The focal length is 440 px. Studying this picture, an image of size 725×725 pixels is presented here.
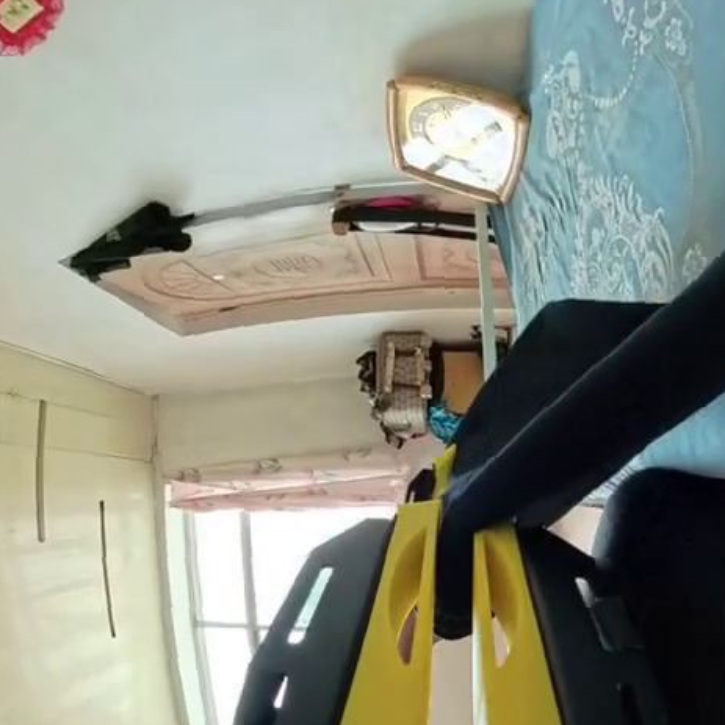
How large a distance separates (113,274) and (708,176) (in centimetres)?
234.2

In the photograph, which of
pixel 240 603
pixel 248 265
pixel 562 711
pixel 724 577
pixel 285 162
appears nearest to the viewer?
pixel 562 711

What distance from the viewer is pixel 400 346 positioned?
9.063 ft

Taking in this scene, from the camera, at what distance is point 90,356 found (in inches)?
118.60

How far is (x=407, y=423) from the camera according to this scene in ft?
9.315

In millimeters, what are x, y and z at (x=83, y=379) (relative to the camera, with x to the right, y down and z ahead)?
(-2202, -26, 3241)

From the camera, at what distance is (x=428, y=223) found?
158.6 centimetres

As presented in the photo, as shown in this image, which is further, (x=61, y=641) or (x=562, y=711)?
(x=61, y=641)

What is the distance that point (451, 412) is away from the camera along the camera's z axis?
273.4cm

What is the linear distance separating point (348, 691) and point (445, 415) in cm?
275.2

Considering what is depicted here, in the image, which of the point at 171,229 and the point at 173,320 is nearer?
the point at 171,229

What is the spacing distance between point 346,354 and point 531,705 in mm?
3184

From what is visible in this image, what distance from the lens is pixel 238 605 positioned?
11.698ft

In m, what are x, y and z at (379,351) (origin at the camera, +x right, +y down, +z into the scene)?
(0.105, -0.071, 2.828)

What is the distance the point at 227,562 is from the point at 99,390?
1.876 meters

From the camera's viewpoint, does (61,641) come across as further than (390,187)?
Yes

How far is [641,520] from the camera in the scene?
383 millimetres

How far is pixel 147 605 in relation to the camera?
3.337 m

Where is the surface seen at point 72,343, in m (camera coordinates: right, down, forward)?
(-1.953, -0.270, 2.766)

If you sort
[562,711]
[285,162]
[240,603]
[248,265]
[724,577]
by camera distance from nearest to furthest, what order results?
[562,711], [724,577], [285,162], [248,265], [240,603]

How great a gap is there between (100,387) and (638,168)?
12.636ft

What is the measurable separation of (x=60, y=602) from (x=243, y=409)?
82.67 inches

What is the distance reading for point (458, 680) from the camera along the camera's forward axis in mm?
2805
